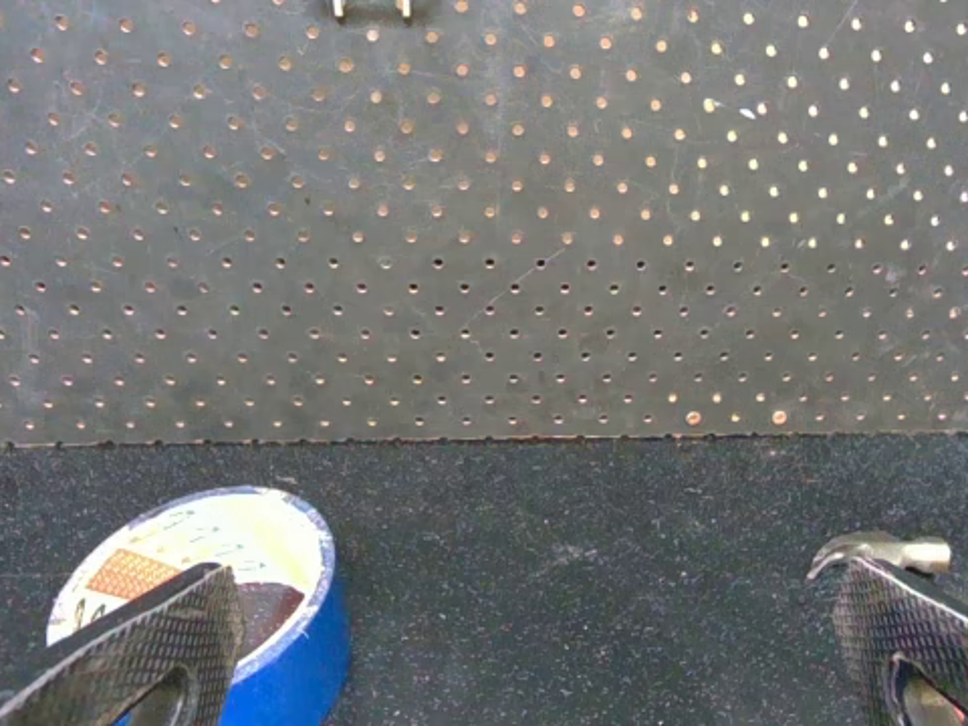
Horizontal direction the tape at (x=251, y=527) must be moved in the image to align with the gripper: right.
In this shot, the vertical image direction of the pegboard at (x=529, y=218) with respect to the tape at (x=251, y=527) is up.
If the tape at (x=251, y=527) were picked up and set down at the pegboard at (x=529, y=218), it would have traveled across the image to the right.
